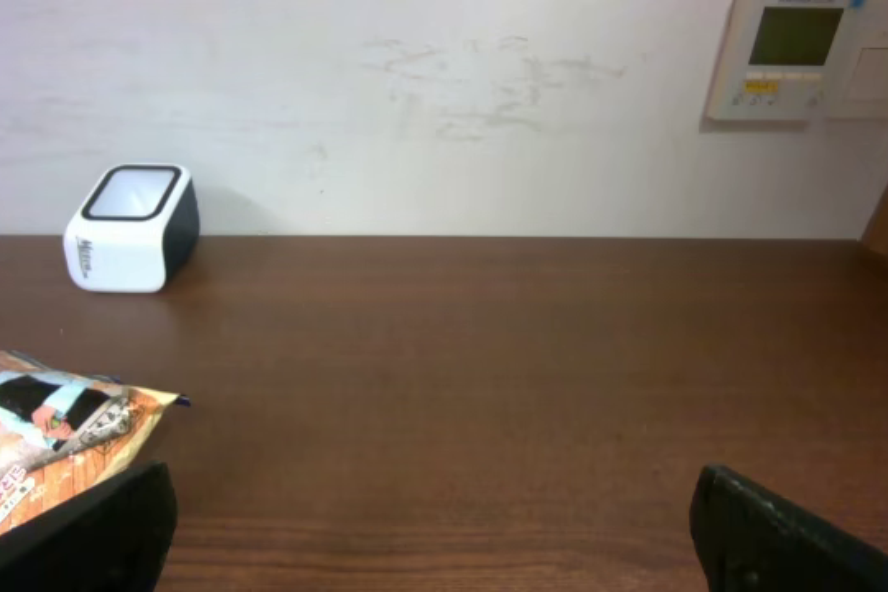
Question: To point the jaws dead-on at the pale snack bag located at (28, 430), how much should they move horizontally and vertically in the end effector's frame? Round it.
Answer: left by 0.18 metres / down by 0.08 metres

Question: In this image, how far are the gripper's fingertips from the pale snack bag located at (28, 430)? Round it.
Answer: 0.23 metres

